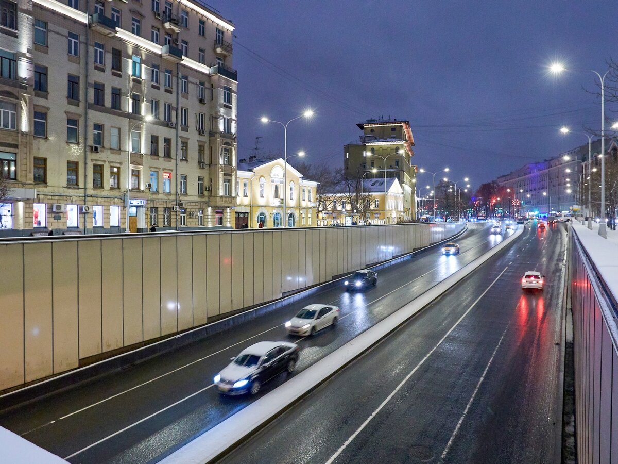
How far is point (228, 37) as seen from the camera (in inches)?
1831

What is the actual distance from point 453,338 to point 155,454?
1320 cm

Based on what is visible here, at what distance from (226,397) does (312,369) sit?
332 centimetres

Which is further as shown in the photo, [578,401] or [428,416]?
[428,416]

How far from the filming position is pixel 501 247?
50750 millimetres

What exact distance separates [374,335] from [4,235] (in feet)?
60.7

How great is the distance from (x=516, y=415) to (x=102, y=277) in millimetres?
14818

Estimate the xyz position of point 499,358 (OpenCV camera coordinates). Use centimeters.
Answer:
(748, 495, 1627)

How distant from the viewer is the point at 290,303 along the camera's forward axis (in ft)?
84.9

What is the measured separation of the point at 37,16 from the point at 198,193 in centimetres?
1905

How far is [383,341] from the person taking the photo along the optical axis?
18391mm

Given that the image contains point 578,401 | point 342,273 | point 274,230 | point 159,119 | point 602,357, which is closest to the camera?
point 602,357

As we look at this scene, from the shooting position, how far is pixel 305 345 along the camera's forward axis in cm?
1839

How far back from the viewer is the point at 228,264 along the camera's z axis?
2170 centimetres

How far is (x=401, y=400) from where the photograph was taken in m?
12.6

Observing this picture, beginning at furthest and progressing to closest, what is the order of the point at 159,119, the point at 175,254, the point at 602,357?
the point at 159,119
the point at 175,254
the point at 602,357

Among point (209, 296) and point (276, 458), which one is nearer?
point (276, 458)

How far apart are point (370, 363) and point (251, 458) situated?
23.1ft

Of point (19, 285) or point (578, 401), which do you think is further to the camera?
point (19, 285)

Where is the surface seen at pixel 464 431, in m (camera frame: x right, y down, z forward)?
(4.11, 5.25, 10.90)

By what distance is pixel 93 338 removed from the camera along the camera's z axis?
15.4m

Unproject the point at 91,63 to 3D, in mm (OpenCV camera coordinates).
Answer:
(-16992, -13203, 32375)

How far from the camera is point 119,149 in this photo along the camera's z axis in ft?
113
